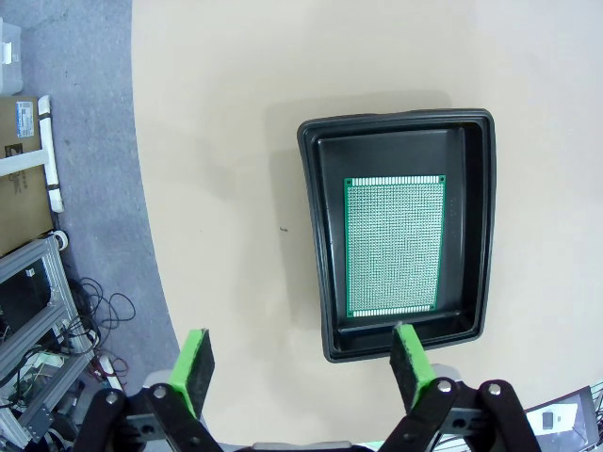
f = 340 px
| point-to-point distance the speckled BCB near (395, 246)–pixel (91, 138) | 122.9 cm |
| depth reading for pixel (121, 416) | 8.2 cm |
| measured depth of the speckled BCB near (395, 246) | 26.3 cm |
